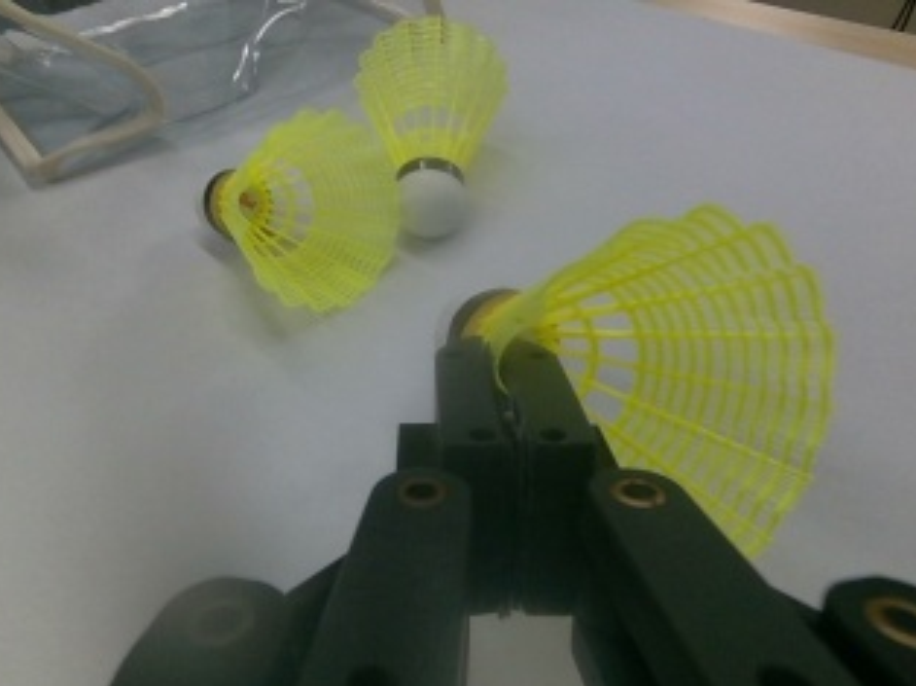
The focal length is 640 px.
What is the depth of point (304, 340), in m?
0.211
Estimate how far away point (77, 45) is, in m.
0.262
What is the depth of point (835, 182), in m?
0.246
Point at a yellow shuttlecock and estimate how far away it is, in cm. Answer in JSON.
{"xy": [304, 205], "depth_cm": 23.6}
